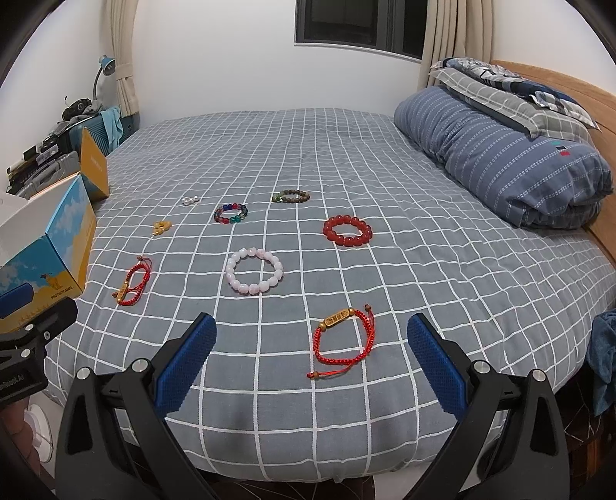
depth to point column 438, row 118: 25.3 inches.
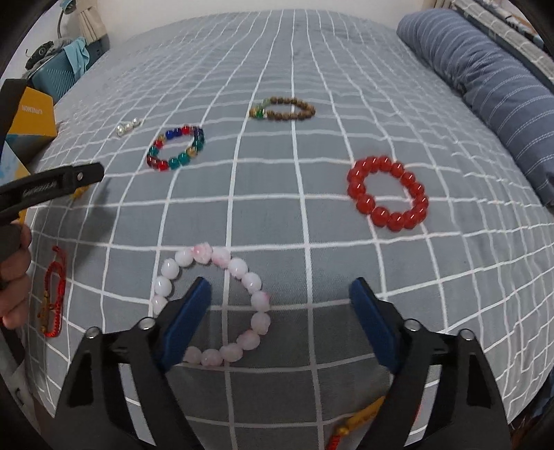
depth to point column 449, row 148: 7.7 inches.
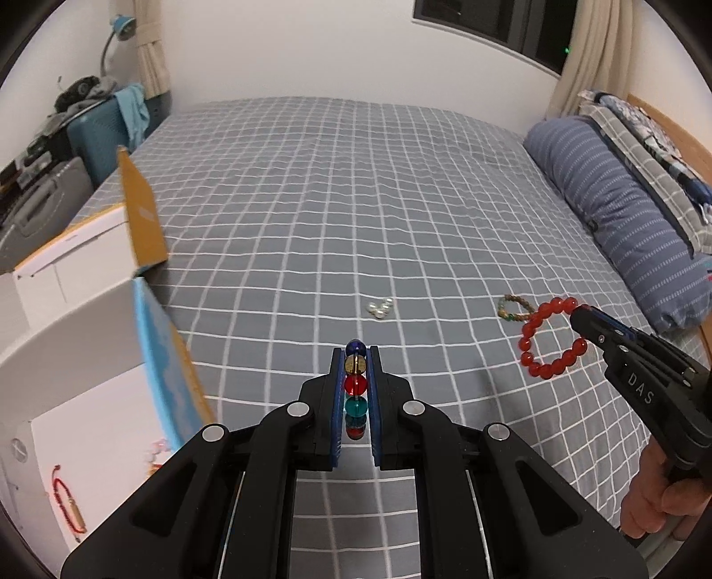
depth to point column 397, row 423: 2.8 inches.
